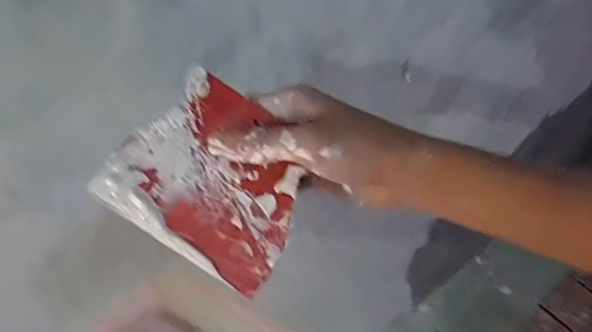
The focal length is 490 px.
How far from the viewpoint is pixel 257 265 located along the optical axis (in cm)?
31.1

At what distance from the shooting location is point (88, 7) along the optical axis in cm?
37.7

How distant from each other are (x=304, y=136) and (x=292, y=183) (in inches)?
1.53

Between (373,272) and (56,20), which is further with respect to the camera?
(373,272)

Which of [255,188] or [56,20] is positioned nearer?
[255,188]

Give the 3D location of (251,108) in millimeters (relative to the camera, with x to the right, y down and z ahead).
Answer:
(-30, -39, 328)

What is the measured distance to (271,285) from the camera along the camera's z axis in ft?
4.632

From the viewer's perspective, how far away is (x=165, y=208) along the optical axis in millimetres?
310

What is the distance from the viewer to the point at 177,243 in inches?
12.12

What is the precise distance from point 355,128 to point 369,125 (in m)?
0.011

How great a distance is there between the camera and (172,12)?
421 mm

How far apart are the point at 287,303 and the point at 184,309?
1051 mm

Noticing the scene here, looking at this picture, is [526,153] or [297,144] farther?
[526,153]

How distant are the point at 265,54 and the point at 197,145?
0.745 ft

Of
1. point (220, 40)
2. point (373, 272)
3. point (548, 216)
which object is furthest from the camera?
point (373, 272)

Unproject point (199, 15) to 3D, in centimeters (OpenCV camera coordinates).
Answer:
(-8.7, -13.6, 44.0)

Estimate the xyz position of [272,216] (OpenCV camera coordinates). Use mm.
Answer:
(-15, 33, 317)

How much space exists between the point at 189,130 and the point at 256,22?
217 mm

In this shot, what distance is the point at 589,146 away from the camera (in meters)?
1.246

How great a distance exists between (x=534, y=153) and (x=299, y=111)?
1126 mm

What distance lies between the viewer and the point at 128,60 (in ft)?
1.351

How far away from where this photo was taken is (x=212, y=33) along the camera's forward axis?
0.457 meters

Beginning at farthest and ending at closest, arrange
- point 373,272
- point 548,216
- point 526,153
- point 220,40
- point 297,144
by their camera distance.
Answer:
point 373,272 → point 526,153 → point 220,40 → point 548,216 → point 297,144
